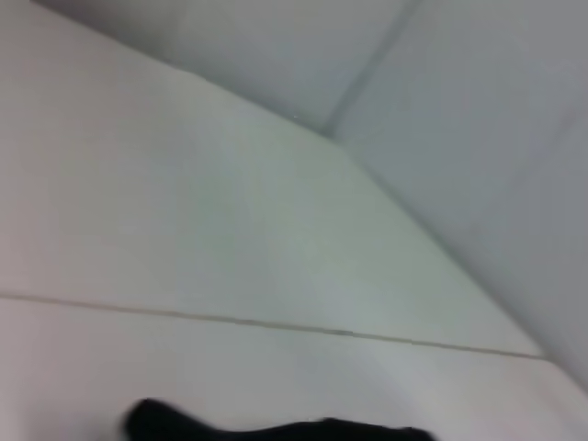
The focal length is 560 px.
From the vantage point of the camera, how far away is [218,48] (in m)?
0.960

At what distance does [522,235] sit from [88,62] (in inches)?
26.83

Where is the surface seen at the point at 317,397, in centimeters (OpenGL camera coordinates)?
(2.0, -12.0, -38.6)

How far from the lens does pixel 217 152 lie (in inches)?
26.23

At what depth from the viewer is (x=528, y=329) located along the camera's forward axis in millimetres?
865

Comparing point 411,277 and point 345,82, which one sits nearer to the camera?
point 411,277

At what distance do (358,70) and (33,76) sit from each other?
72.0cm

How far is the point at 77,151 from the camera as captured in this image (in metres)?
0.466

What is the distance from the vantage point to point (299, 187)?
2.457 feet

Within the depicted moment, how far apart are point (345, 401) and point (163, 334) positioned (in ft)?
0.474

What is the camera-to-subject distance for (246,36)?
97.0cm

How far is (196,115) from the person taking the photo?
0.738 metres

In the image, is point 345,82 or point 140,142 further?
point 345,82

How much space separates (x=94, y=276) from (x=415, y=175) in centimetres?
78.3

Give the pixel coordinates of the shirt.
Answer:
[277, 430]

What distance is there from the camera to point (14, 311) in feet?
0.945

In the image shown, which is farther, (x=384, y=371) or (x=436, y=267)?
(x=436, y=267)

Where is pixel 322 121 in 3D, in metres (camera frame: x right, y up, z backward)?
(0.070, 0.211, -1.158)
